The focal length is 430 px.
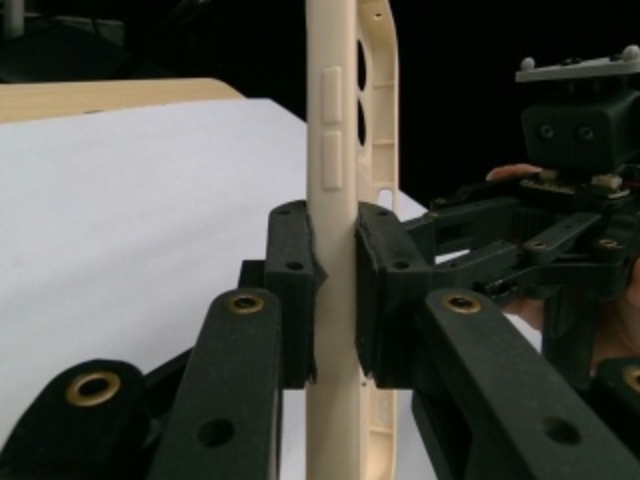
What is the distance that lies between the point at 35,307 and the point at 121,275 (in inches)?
2.10

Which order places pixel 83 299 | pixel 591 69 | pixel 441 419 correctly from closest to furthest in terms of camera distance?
1. pixel 441 419
2. pixel 591 69
3. pixel 83 299

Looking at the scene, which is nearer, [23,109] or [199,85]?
[23,109]

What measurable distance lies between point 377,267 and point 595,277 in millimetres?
131

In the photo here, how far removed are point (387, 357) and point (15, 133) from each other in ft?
1.218

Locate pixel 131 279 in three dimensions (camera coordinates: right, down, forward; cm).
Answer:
(-12.3, 2.5, 27.5)

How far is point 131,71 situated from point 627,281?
77.0cm

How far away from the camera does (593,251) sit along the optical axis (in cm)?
18.0

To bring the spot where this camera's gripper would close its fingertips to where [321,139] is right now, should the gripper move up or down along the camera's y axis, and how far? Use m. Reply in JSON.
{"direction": "up", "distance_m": 0.030}

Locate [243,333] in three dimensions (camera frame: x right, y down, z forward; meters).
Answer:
(-0.012, 0.014, 0.066)

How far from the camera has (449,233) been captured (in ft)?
0.711

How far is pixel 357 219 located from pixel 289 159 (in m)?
0.408

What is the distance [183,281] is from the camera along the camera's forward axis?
0.293 m

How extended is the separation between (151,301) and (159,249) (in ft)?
0.163

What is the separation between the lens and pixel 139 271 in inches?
11.11

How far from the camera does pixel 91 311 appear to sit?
9.66 inches

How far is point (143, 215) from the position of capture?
32.4 cm

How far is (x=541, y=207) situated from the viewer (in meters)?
0.224

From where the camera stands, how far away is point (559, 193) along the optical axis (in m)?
0.217

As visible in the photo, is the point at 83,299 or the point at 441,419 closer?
the point at 441,419

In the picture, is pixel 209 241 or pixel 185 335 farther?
pixel 209 241

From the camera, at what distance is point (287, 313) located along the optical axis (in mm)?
81

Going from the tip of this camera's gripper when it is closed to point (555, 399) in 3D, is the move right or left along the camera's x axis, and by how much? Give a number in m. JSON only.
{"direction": "right", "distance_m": 0.023}

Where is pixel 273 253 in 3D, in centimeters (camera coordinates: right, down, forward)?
(-1.0, 0.3, 8.7)

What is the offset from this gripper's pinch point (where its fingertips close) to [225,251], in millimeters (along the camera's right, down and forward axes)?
(-80, 2, 222)

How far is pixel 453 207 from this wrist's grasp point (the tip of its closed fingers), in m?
0.137

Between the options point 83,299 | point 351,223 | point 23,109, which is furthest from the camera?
point 23,109
